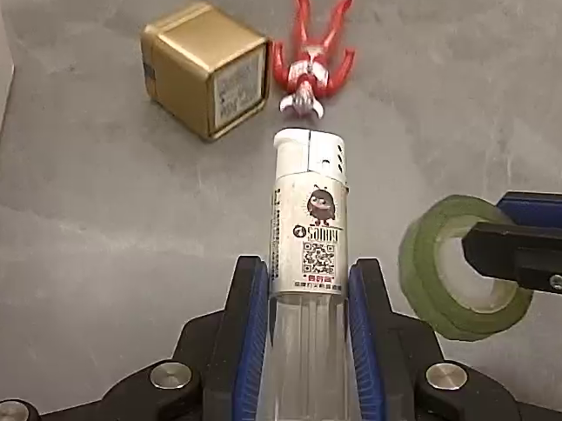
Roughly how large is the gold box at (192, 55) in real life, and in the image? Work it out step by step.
Real size: about 7.4 cm
Edge pixels: (152, 23), (260, 109)
Size in pixels = sqrt((260 - 152)^2 + (109 - 23)^2) = 138 px
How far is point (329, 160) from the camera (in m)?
0.142
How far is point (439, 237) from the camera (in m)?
0.160
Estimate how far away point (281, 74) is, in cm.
30.7
